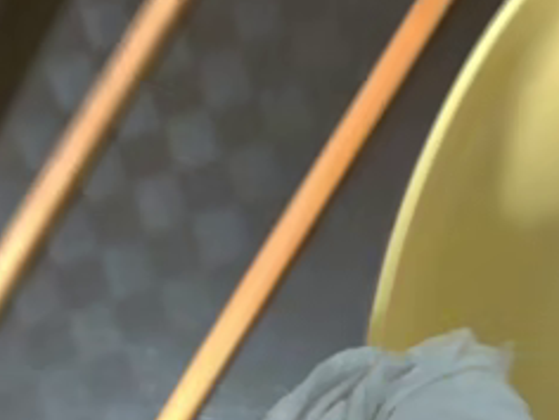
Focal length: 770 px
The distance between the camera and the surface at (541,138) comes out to 5.5 inches.
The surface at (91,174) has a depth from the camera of 7.9 inches.
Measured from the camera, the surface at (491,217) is 5.5 inches away.
